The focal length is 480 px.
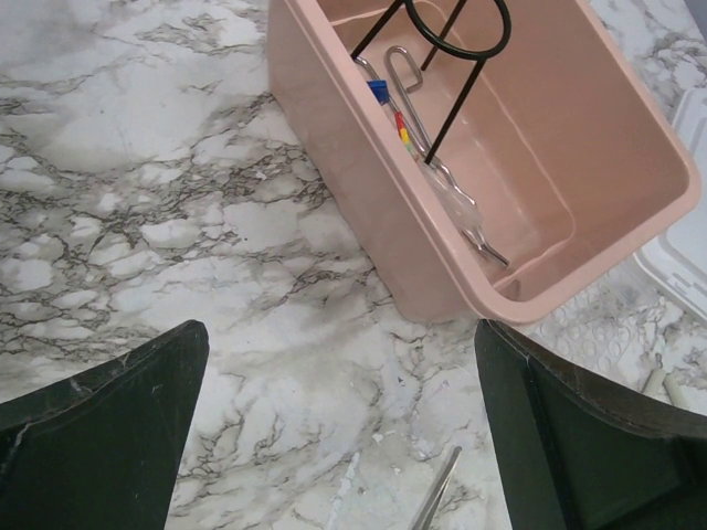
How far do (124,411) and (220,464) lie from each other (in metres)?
0.249

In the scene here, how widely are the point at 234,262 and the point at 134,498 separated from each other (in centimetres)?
26.8

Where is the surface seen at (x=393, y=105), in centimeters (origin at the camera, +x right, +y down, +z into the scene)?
(3.7, -14.5, 43.4)

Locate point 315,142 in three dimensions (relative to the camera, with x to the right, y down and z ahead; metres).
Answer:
(-0.029, -0.094, 0.373)

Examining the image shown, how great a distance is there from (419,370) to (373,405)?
4.7 cm

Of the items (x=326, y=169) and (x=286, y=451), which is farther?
(x=326, y=169)

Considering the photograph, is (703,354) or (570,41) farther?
(703,354)

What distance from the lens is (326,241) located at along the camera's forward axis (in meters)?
0.387

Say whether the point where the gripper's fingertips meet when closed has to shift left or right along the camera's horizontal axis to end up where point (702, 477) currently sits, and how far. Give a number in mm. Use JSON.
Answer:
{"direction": "right", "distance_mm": 42}

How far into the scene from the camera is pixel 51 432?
0.241ft

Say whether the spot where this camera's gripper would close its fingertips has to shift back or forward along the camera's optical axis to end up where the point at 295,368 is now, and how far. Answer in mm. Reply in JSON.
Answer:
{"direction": "forward", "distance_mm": 202}

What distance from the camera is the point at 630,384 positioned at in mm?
434

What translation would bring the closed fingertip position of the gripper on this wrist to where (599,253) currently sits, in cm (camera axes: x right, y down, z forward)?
(14.9, -2.7, 13.0)

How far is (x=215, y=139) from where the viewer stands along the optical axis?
1.261 ft

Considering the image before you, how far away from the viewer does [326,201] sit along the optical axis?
397mm

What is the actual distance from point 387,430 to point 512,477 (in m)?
0.254

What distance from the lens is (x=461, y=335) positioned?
397 millimetres

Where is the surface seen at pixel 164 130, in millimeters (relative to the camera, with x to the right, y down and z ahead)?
(-146, -104, 374)

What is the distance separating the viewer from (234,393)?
334 mm

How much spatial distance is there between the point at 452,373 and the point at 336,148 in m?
0.199

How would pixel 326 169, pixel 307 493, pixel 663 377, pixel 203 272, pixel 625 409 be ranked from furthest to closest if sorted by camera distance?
pixel 663 377
pixel 326 169
pixel 203 272
pixel 307 493
pixel 625 409

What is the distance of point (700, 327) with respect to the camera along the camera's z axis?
1.572 feet

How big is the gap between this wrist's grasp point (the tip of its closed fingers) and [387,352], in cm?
23.2

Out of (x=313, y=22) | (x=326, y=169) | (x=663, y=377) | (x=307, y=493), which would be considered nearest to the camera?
(x=313, y=22)

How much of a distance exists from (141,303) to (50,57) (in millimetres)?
203

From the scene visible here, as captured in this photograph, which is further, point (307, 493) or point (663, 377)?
point (663, 377)

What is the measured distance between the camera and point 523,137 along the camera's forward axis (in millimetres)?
423
